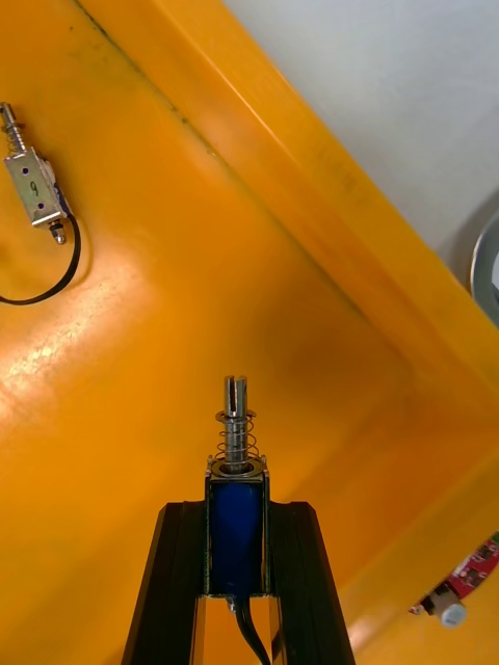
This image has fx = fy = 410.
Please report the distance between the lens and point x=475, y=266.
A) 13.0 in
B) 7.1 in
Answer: B)
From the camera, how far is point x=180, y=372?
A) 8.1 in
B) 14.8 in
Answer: A)
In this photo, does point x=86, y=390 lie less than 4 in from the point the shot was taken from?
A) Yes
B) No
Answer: B)
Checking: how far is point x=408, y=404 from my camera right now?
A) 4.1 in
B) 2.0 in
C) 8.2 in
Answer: C)
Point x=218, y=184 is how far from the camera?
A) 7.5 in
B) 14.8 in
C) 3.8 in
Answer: A)
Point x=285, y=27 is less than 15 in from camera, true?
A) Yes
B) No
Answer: A)
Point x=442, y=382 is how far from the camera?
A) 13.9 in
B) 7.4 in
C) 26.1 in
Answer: B)
